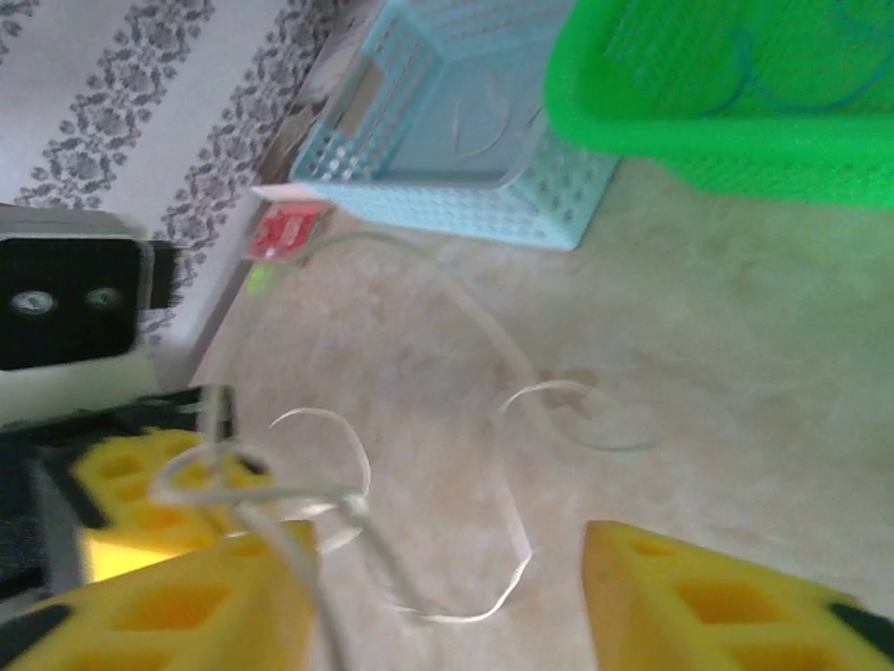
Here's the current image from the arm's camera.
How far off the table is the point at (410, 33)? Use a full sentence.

The point at (410, 33) is 2.1 inches above the table.

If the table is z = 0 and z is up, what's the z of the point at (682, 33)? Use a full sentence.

The point at (682, 33) is 1.8 inches above the table.

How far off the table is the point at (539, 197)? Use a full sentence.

Measured up from the table, the point at (539, 197) is at 2.1 inches.

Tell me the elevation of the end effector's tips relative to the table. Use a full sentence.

The tool tip's height over the table is 7.2 inches.

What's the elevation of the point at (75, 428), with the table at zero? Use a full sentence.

The point at (75, 428) is 8.3 inches above the table.

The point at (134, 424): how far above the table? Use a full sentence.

The point at (134, 424) is 7.8 inches above the table.

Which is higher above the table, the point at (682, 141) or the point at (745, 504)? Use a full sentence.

The one that's higher is the point at (682, 141).

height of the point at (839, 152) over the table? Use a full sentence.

Relative to the table, the height of the point at (839, 152) is 3.7 inches.

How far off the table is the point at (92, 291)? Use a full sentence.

Measured up from the table, the point at (92, 291) is at 8.9 inches.

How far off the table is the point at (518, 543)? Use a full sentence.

Relative to the table, the height of the point at (518, 543) is 0.0 inches.

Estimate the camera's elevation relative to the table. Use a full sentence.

The camera is 10.1 inches above the table.

